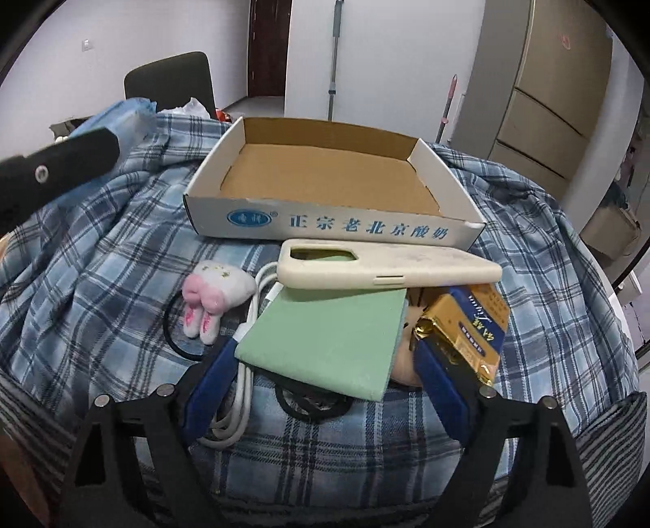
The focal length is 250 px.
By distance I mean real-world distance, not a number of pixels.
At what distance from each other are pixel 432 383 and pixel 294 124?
0.31 metres

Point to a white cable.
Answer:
(239, 406)

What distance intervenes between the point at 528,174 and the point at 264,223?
45.66 inches

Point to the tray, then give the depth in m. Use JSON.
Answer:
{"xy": [325, 227], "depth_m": 0.176}

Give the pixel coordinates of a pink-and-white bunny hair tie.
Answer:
[211,293]

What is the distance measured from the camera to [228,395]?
4.48 inches

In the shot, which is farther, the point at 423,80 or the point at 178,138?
the point at 423,80

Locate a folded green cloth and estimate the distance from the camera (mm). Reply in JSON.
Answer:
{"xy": [325, 337], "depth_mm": 108}

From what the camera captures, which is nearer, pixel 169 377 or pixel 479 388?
pixel 479 388

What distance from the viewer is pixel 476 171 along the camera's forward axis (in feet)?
0.97

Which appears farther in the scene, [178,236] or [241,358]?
[178,236]

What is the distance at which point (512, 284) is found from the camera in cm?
18.2

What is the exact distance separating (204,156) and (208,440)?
0.28m

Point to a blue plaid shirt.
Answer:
(101, 284)

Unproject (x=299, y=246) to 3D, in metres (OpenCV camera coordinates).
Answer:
(-0.015, -0.015, 0.150)

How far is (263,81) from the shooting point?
9.676 feet

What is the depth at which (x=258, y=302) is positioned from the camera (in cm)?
14.7

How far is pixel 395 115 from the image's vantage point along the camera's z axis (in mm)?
1109

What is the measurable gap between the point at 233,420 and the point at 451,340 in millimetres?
114

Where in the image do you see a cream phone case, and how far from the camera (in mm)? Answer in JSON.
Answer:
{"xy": [386, 269], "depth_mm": 126}

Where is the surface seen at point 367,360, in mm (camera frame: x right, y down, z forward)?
(17, 36, 96)

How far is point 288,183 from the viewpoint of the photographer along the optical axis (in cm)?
23.8

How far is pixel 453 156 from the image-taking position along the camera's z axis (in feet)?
1.03
